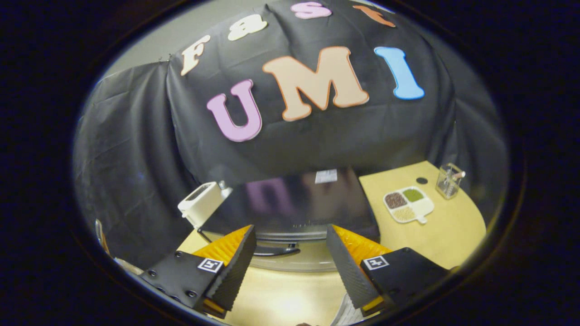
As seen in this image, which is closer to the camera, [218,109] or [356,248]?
[356,248]

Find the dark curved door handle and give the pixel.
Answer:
(276,250)

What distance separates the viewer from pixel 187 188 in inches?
32.13

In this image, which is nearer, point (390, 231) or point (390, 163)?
point (390, 231)

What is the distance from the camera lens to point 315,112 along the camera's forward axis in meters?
0.530

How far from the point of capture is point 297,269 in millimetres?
249

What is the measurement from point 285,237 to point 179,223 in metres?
0.950

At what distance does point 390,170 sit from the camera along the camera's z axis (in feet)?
1.911

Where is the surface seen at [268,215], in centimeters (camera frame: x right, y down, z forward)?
(-4.3, 9.2, 24.2)

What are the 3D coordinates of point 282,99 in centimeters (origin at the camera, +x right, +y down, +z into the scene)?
(-4.5, -31.4, 52.9)

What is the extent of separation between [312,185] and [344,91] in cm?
43.4

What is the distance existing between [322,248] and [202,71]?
98.0 cm

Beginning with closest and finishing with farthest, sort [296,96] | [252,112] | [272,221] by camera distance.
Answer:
[272,221], [296,96], [252,112]

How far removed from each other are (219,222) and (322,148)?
0.497m

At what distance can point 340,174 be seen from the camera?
0.319m

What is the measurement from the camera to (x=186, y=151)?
76.1 cm

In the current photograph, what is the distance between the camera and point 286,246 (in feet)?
0.604

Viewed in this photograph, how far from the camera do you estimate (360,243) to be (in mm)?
94
